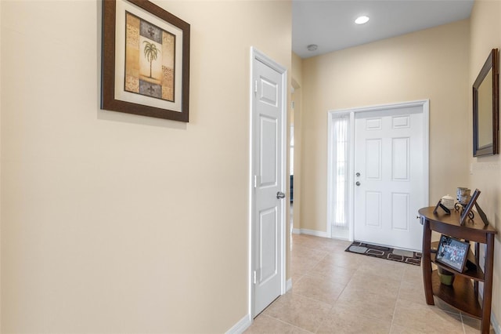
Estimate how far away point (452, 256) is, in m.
2.127
